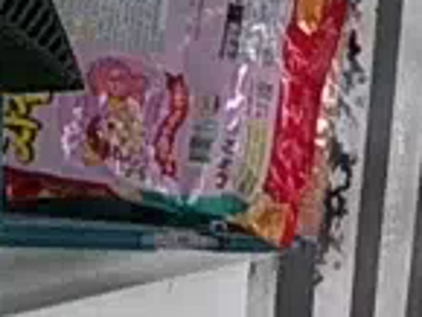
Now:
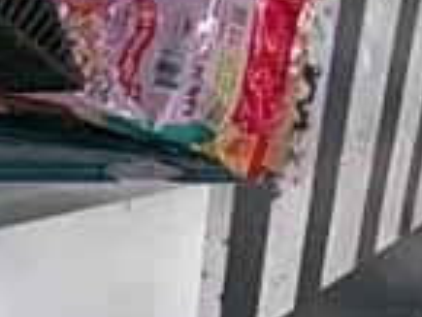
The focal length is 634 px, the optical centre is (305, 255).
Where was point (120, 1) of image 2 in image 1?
[154, 86]
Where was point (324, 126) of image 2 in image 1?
[362, 210]
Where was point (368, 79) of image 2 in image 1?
[402, 162]
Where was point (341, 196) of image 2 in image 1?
[384, 278]
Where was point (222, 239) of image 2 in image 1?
out of view
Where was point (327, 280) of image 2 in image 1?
out of view
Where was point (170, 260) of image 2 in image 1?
out of view
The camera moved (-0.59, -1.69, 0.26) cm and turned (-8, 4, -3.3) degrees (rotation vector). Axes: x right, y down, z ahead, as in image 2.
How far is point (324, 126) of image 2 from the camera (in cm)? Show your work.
Same point in image 1: (362, 210)
Lens distortion: small
Corrected for the turn = (362, 210) rotated by (8, -4, 3.3) degrees = (323, 122)
Shift in y = 122 − 126 = -4 px, too small to triangulate
Depth ≈ 294.5 cm
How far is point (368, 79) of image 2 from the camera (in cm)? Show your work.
Same point in image 1: (402, 162)
Lens distortion: small
Corrected for the turn = (402, 162) rotated by (8, -4, 3.3) degrees = (367, 75)
Shift in y = 75 − 79 = -4 px, too small to triangulate
Depth ≈ 332.9 cm
